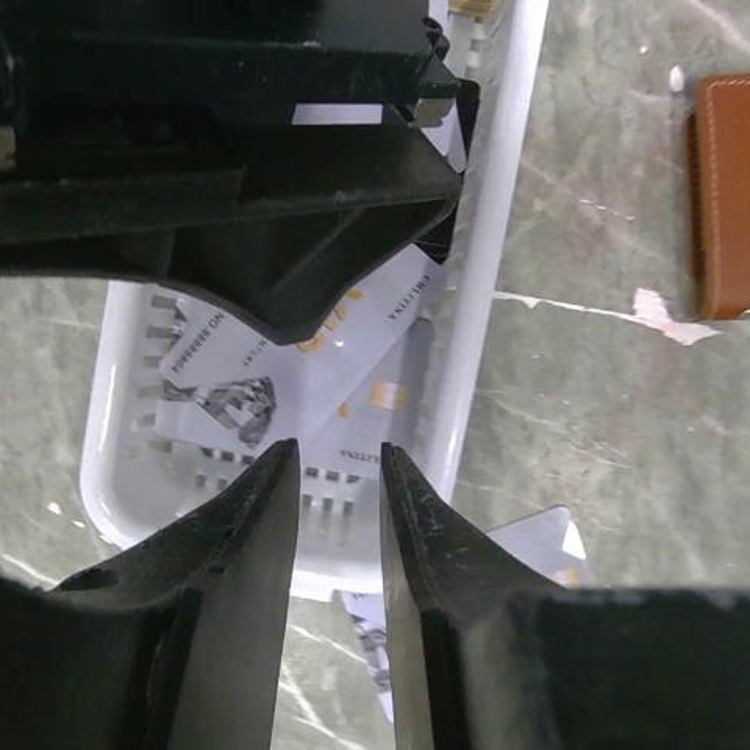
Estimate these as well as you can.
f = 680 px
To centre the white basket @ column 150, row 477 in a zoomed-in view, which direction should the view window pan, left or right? Left
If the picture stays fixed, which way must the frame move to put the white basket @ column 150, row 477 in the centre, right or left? Left
